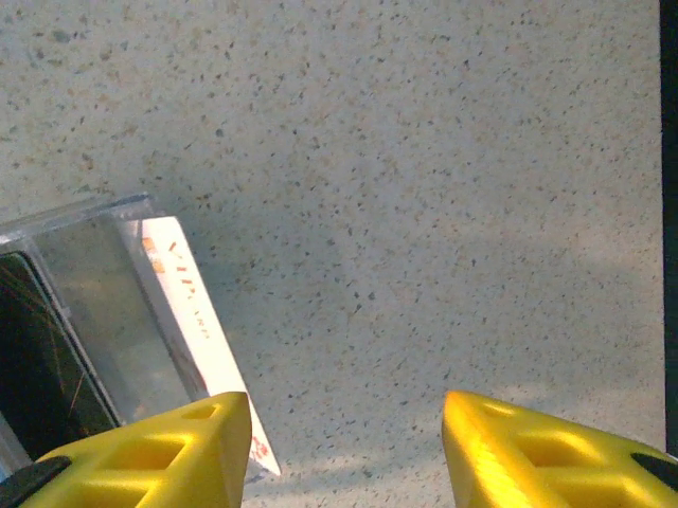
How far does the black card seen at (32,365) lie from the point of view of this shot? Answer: 124 mm from the camera.
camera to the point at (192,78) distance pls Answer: Roughly 168 mm.
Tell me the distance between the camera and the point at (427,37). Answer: Its depth is about 207 mm.
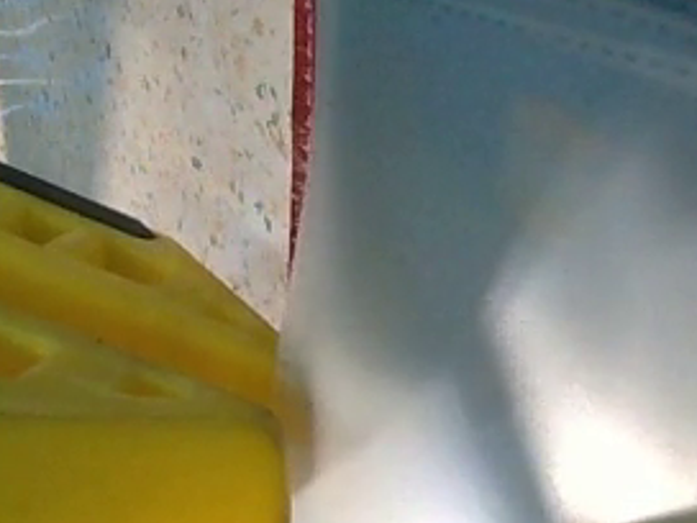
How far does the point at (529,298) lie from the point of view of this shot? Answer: 84 mm from the camera.
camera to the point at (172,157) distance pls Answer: Roughly 193 mm.
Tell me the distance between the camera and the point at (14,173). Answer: Its depth is about 137 mm.
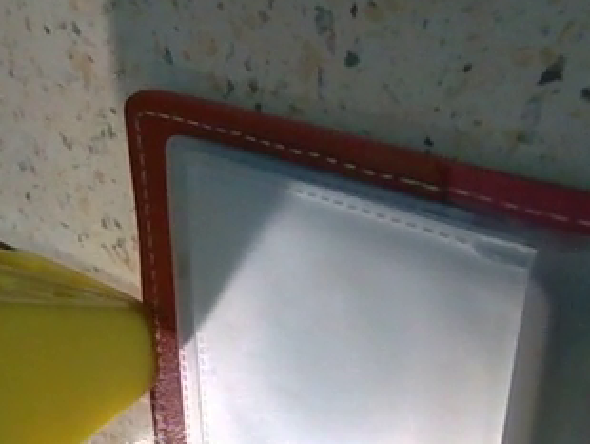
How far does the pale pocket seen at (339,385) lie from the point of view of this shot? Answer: 109 mm from the camera.
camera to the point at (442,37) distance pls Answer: Roughly 85 mm.
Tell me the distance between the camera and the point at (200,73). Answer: Its depth is about 115 mm.
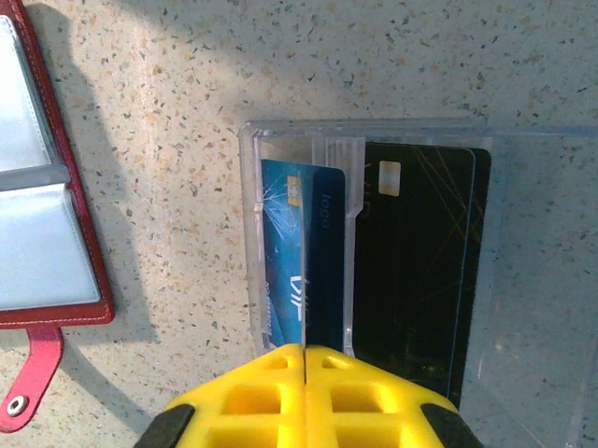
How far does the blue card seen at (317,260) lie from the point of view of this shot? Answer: 121 mm from the camera.
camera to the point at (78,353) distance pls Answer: Roughly 209 mm.
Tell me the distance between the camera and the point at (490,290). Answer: Its depth is about 164 mm.
